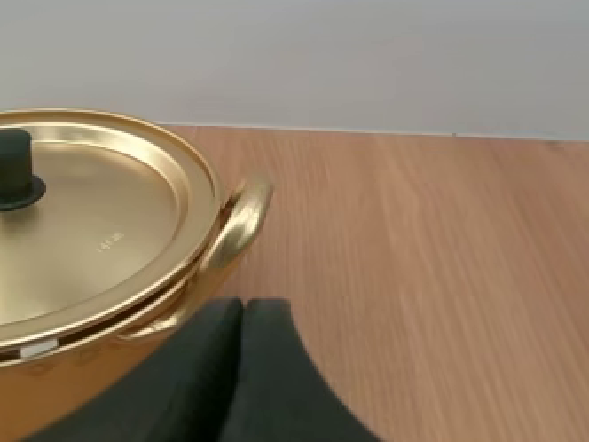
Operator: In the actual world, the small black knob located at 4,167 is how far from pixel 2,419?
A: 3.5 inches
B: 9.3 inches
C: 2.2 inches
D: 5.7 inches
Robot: A
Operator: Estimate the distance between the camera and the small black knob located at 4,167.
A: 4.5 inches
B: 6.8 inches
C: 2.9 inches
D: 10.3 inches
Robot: D
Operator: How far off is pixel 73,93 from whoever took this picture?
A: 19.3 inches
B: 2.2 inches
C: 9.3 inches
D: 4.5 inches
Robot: A
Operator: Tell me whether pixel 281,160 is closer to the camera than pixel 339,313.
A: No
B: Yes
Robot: A
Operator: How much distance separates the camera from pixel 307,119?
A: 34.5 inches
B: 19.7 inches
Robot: B
